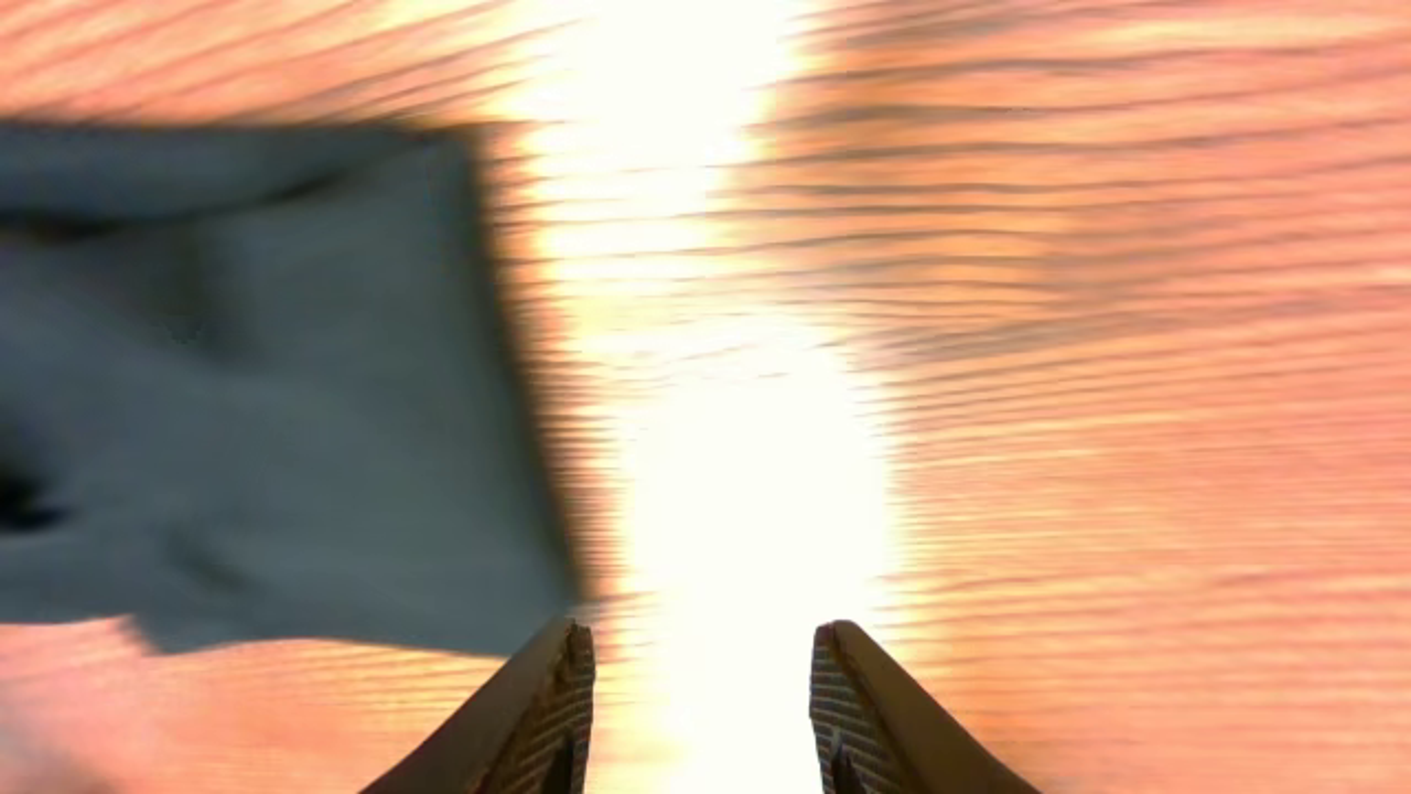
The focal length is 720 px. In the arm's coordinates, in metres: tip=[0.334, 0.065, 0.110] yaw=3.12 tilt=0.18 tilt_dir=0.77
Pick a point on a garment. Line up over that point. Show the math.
Garment: at (272, 466)
Where the gripper would land: (758, 294)
Offset right in the picture ~ -0.173 m
Offset up in the picture ~ -0.081 m
Picture right, in the arm's axes = (cos(yaw), sin(yaw)) = (cos(3.12), sin(3.12)) = (-1.000, 0.022)
Picture up, in the arm's axes = (-sin(yaw), cos(yaw)) = (-0.022, -1.000)
Move = offset right * picture right + offset up * picture up = -0.173 * (-1.000, 0.022) + (-0.081) * (-0.022, -1.000) = (0.175, 0.077) m
Target = tip + move = (0.334, 0.065) + (0.175, 0.077) = (0.509, 0.142) m
Length of the move = sqrt(0.175**2 + 0.077**2) = 0.191 m
Lined up before moving (within 0.02 m)? 0.191 >= 0.02, so no
